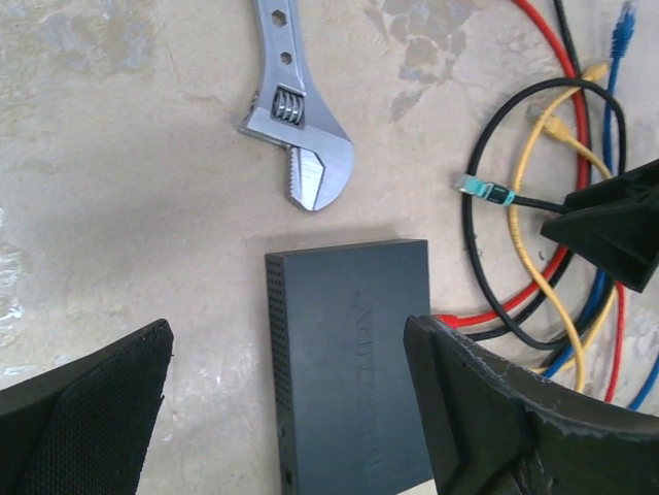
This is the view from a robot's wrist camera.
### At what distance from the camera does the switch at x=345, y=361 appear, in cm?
I'd say 25.2 centimetres.

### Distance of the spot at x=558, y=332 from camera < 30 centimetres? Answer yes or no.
no

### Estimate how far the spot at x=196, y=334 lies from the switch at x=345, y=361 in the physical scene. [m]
Best guess: 0.084 metres.

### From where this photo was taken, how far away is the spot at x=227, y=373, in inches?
About 9.6 inches.

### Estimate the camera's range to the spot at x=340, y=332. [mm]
Maybe 249 millimetres.

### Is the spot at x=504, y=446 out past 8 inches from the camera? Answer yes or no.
no

